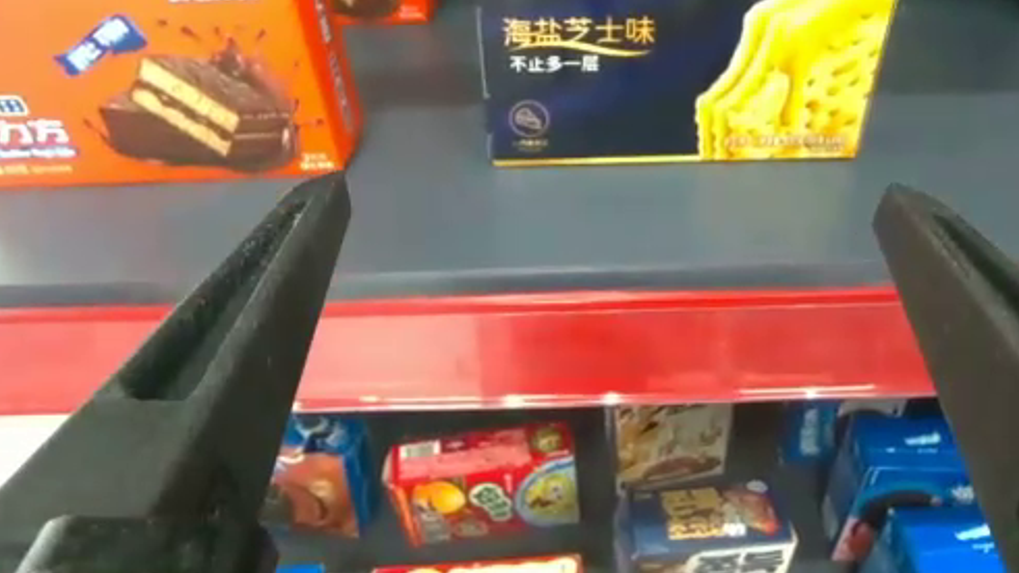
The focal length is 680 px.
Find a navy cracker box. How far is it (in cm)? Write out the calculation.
Pixel: (696, 30)
Edges: (478, 29), (891, 19)
Apparent size = √((891 - 478)² + (29 - 19)²) = 413 px
True size ≈ 15.8 cm
Depth = focal length × true size / apparent size = 680 × 15.8 / 413 = 26.0 cm
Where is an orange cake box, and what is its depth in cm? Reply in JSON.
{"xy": [123, 50], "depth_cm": 26.2}
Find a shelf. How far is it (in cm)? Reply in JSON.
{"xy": [582, 223], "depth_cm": 26.6}
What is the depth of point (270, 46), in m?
0.258
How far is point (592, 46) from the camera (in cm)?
26.3
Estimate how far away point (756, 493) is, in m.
0.466
